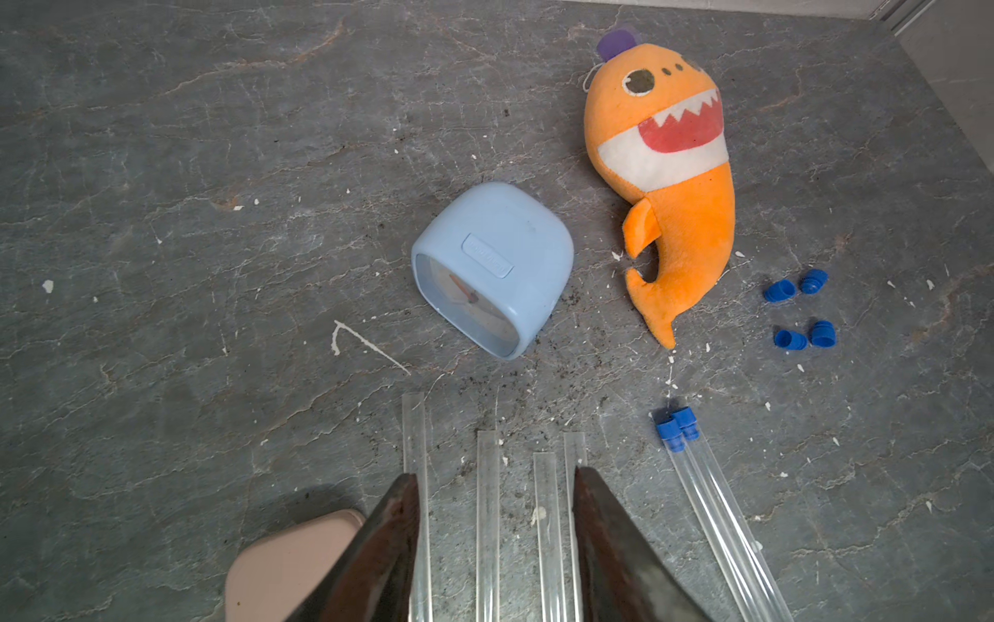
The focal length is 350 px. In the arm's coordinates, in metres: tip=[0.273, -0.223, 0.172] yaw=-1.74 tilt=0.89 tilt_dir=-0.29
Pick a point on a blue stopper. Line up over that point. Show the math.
Blue stopper: at (788, 340)
Going straight down, the gripper lands at: (465, 472)
Offset right in the image: about 0.272 m
Offset up in the image: about 0.092 m
Image right, in the arm's axes = (cos(yaw), sin(yaw)) = (cos(-1.74), sin(-1.74)) = (-0.168, -0.986)
Image up, in the arm's axes = (-sin(yaw), cos(yaw)) = (0.986, -0.168)
Move = offset right * image right + offset up * image up = 0.272 * (-0.168, -0.986) + 0.092 * (0.986, -0.168) = (0.045, -0.284) m
New position = tip + move = (0.273, -0.223) + (0.045, -0.284) = (0.318, -0.507) m
Length of the move = sqrt(0.045^2 + (-0.284)^2) = 0.288 m
Lined up to begin with (within 0.02 m)? 0.288 >= 0.02, so no
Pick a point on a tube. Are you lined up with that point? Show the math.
Tube: at (488, 454)
Going straight down, the gripper lands at: (465, 472)
Offset right in the image: about 0.016 m
Offset up in the image: about 0.010 m
Image right, in the arm's axes = (cos(yaw), sin(yaw)) = (cos(-1.74), sin(-1.74)) = (-0.168, -0.986)
Image up, in the arm's axes = (-sin(yaw), cos(yaw)) = (0.986, -0.168)
Move = offset right * image right + offset up * image up = 0.016 * (-0.168, -0.986) + 0.010 * (0.986, -0.168) = (0.007, -0.017) m
New position = tip + move = (0.273, -0.223) + (0.007, -0.017) = (0.280, -0.240) m
Length of the move = sqrt(0.007^2 + (-0.017)^2) = 0.018 m
Lined up (within 0.02 m)? 0.018 < 0.02, so yes
